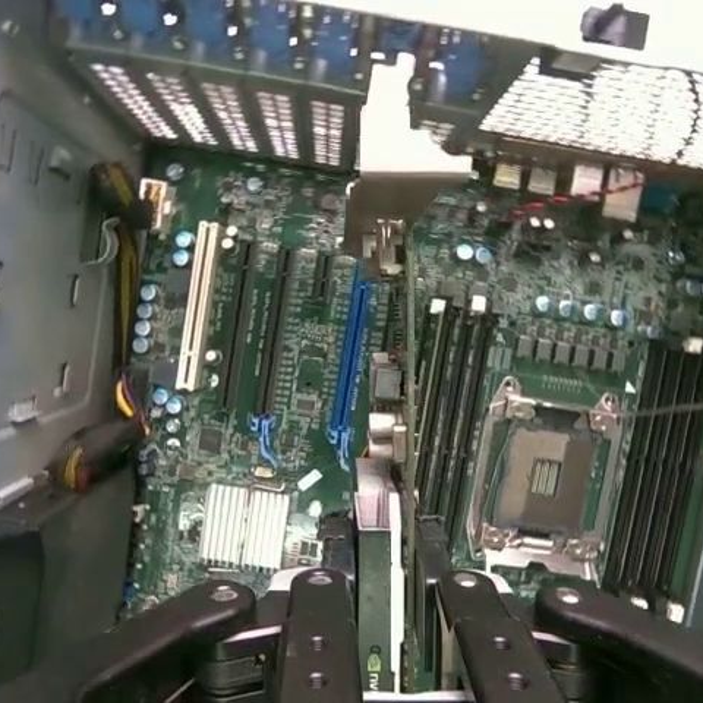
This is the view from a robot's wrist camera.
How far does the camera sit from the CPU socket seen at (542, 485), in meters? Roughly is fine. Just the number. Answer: 0.31
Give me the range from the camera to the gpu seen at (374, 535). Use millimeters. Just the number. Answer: 132
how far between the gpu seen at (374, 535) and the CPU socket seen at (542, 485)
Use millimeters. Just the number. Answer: 211
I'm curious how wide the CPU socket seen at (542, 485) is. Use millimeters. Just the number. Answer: 77
